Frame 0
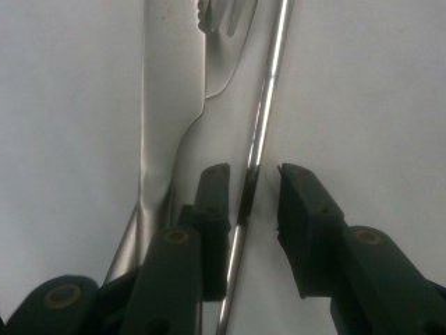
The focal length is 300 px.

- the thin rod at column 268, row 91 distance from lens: 11.3 centimetres
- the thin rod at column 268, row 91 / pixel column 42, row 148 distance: 8.8 centimetres
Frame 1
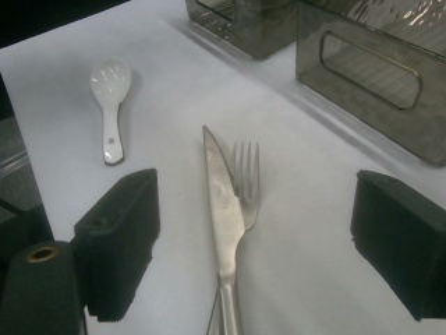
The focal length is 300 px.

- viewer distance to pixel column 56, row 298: 5.3 centimetres
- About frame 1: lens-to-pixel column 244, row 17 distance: 29.5 centimetres
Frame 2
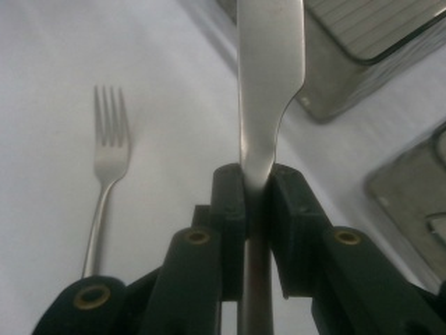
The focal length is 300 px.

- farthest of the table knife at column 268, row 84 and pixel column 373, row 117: pixel column 373, row 117
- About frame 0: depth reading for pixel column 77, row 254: 11.9 centimetres
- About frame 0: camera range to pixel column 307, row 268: 7.0 centimetres
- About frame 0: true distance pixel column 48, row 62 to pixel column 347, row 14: 11.3 centimetres
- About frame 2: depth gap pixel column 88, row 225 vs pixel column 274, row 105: 11.5 centimetres
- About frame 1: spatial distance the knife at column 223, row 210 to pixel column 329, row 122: 12.3 centimetres
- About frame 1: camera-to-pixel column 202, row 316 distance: 17.2 centimetres
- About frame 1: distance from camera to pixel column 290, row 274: 18.0 centimetres
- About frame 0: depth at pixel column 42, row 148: 11.6 centimetres
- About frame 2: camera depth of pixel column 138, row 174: 20.7 centimetres
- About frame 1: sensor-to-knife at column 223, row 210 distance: 19.6 centimetres
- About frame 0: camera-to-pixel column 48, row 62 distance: 11.4 centimetres
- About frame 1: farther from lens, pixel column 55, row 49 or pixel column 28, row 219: pixel column 55, row 49
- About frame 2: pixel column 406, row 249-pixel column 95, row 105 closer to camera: pixel column 406, row 249
